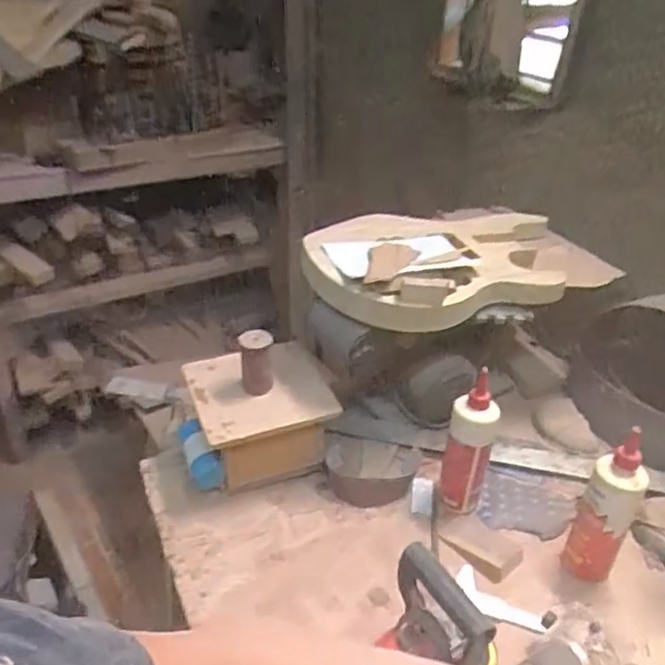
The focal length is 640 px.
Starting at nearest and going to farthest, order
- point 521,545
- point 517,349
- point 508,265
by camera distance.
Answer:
point 521,545 < point 508,265 < point 517,349

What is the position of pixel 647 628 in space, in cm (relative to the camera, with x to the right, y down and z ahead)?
(40.8, 38.4, 83.0)

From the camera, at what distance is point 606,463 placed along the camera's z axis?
823 mm

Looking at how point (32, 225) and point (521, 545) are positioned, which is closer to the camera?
point (521, 545)

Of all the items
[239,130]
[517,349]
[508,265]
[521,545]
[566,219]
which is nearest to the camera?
[521,545]

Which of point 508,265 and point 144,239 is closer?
point 508,265

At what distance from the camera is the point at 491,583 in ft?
2.853

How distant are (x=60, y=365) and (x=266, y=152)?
854 millimetres

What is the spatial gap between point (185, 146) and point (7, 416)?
0.919 m

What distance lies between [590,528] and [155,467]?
0.637 m

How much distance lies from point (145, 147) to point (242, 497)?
0.959 metres

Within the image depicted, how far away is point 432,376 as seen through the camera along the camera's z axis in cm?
109.9

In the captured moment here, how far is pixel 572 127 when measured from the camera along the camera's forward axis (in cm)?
132.3

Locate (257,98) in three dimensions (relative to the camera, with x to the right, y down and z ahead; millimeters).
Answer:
(-195, -612, 1677)

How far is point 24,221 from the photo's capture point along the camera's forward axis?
1570mm

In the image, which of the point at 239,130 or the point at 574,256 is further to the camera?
the point at 239,130

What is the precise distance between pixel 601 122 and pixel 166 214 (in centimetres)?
114.2

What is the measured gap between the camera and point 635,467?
2.637 ft

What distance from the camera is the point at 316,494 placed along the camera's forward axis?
985mm

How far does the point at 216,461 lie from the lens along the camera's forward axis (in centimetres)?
96.2

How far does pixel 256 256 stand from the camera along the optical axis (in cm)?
203.1

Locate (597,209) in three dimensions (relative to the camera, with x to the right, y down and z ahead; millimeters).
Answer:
(579, -268, 1399)

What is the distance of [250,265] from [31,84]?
913 mm
